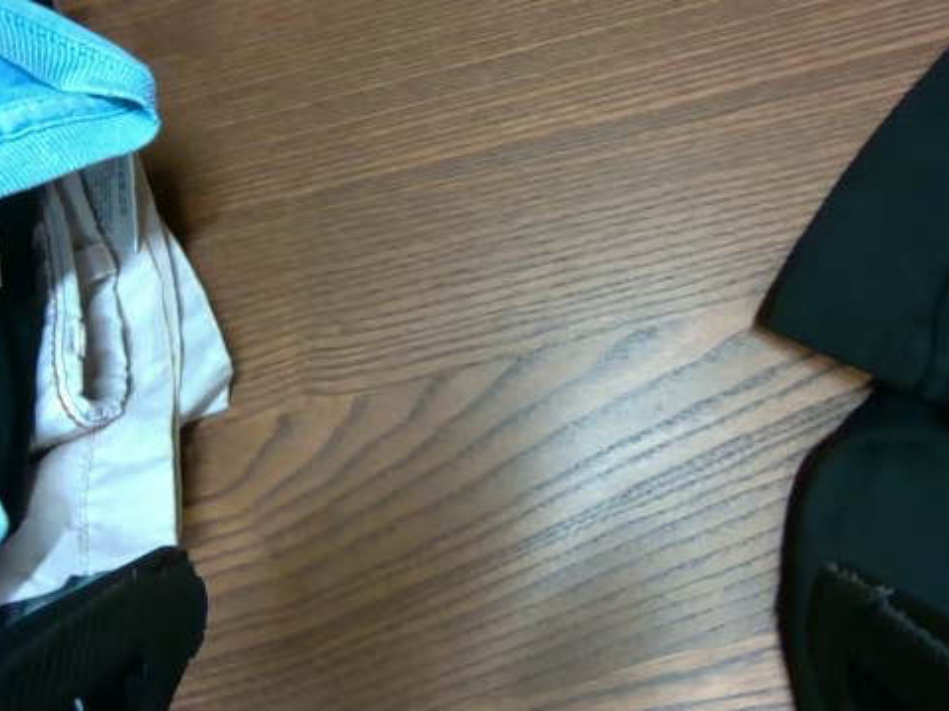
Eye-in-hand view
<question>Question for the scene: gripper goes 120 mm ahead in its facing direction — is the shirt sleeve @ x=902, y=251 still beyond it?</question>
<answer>yes</answer>
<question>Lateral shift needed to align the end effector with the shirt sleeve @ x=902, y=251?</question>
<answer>Approximately 158 mm to the right.</answer>
